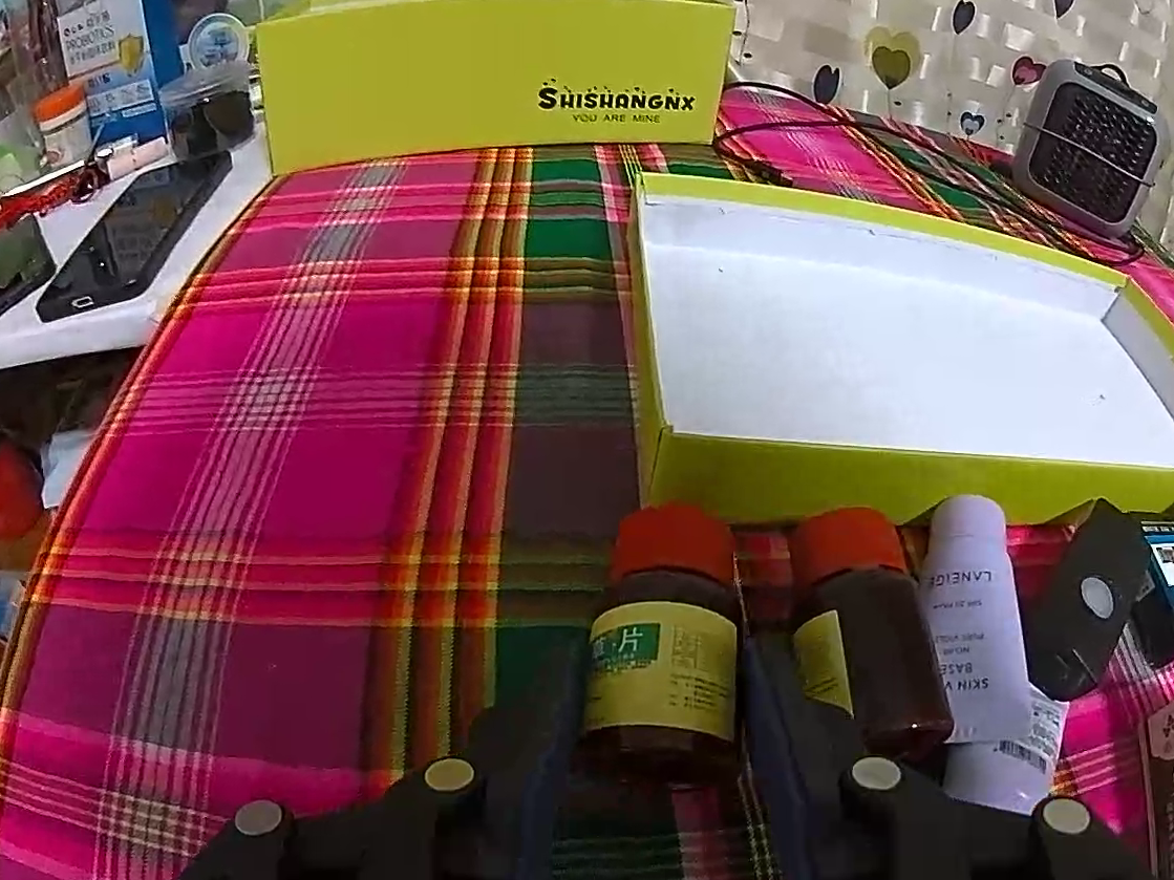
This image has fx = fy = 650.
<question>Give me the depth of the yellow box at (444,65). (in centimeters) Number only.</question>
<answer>28</answer>
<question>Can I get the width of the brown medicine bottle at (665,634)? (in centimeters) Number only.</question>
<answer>3</answer>
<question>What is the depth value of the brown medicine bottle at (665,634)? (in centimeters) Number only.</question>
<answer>12</answer>
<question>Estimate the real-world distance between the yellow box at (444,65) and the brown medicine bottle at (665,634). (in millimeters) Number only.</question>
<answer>329</answer>
